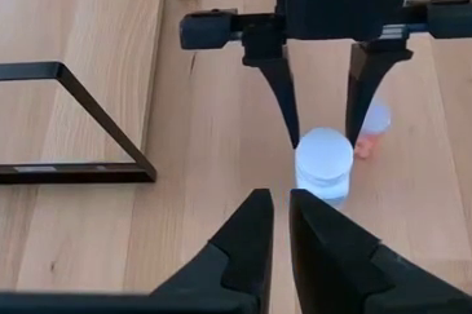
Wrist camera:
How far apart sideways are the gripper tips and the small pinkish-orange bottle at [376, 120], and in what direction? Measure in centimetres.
Just about 9 cm to the right.
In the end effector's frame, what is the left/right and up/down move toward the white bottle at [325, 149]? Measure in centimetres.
You'd move 5 cm to the right and 5 cm down.
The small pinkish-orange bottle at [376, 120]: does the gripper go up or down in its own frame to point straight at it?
It's down.
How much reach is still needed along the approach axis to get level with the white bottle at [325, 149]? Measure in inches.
The white bottle at [325, 149]: 7 in.
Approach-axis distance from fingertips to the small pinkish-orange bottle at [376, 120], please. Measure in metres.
That'd be 0.21 m.
